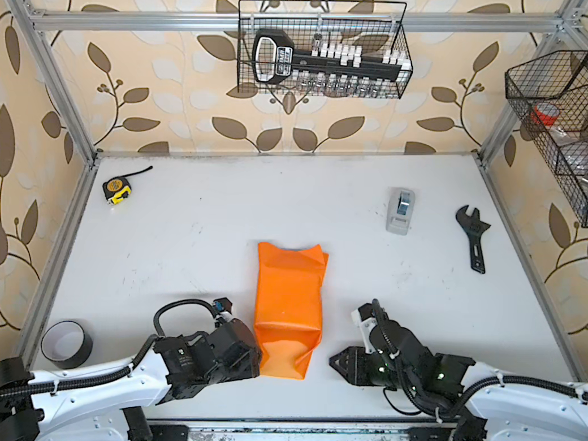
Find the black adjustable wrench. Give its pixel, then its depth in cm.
(472, 223), 105.8 cm
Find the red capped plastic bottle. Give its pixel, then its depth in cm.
(546, 113), 89.0 cm
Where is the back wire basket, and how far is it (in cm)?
(286, 48), 83.3 cm
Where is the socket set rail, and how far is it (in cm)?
(276, 61), 86.2 cm
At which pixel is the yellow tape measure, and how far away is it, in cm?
(115, 189), 110.4 cm
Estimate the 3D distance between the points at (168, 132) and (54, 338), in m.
0.61
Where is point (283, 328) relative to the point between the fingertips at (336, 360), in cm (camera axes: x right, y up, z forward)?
-10.7, 6.6, 0.1
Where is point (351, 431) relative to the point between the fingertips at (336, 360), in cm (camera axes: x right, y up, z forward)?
1.7, -10.6, -6.6
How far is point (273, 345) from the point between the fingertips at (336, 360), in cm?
13.2
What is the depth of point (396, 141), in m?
1.23
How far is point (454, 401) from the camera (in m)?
0.60
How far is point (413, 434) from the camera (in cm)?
76.4
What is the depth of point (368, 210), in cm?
110.0
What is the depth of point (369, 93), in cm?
91.0
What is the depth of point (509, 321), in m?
0.93
